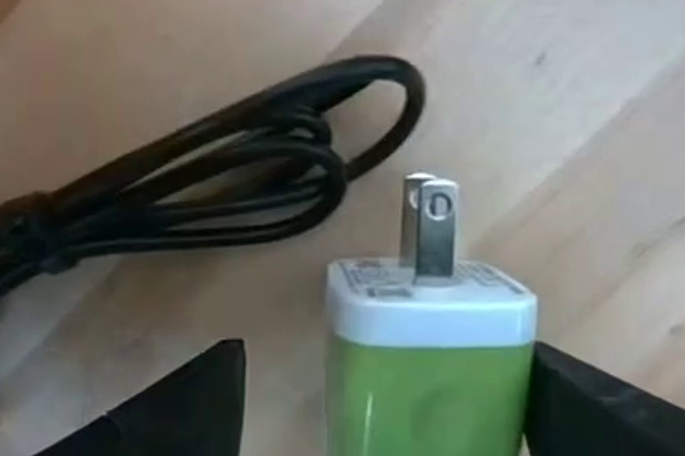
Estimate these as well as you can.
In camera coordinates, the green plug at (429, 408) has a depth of 9.4 cm.
